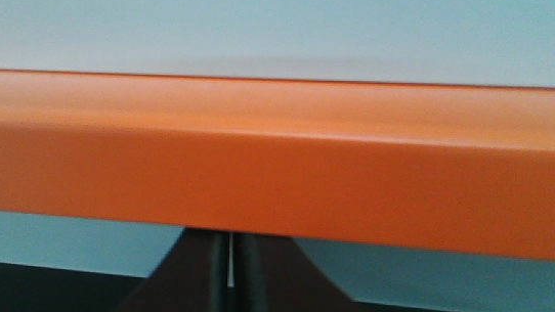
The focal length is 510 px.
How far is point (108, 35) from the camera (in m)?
0.111
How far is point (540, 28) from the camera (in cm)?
9.3
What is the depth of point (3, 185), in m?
0.103
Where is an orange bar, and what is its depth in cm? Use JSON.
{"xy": [413, 166], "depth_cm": 8.6}
